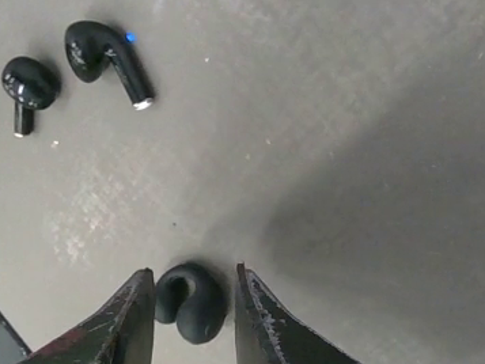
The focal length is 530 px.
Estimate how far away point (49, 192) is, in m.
0.200
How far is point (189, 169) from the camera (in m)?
0.160
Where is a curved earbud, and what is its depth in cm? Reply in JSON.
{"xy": [94, 44], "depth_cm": 15.3}
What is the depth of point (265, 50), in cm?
13.5
